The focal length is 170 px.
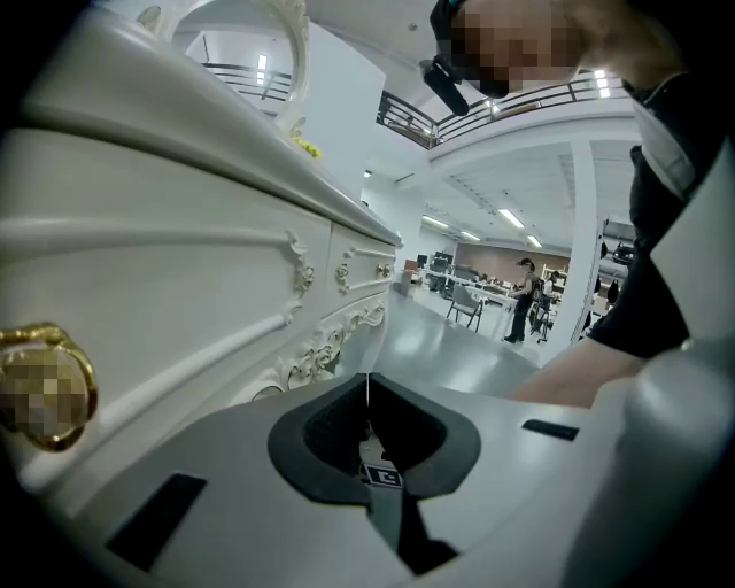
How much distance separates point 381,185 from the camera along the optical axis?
12.123ft

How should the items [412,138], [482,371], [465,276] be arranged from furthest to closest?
[465,276] → [412,138] → [482,371]

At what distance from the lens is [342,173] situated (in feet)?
2.600

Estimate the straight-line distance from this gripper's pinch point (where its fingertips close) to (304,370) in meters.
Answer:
0.121

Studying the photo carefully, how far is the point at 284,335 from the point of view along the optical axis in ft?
0.494

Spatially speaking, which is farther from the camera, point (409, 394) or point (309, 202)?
point (309, 202)

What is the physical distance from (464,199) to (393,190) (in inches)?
68.37

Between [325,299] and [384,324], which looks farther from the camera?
[384,324]

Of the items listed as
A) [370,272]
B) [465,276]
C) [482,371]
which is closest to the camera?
[370,272]

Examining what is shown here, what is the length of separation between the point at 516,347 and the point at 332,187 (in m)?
3.443

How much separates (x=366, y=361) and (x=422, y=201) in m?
4.733

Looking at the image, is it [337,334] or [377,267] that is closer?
[337,334]

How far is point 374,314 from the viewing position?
17.57 inches

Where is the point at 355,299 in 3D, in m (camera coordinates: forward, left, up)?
(0.316, 0.019, -0.013)

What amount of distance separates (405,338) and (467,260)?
5040 mm

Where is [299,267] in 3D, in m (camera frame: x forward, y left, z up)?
(0.151, 0.061, 0.023)

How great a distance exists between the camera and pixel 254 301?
0.111 m

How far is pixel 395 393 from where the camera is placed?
3.22 inches

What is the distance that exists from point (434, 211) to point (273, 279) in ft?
17.739

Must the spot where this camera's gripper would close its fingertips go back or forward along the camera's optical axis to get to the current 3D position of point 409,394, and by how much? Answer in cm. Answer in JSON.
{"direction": "back", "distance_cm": 3.0}

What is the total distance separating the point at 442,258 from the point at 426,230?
103.6 cm

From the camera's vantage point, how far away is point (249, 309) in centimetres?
10.8

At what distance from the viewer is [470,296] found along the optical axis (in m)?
2.335

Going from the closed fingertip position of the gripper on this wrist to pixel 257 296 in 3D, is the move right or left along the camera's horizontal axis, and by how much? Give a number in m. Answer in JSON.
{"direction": "left", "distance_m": 0.086}

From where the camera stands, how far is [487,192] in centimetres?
309.0

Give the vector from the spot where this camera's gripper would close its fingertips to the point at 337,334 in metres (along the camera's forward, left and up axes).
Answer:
(0.152, 0.053, -0.013)

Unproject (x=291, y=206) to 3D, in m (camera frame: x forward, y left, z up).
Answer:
(0.122, 0.059, 0.067)
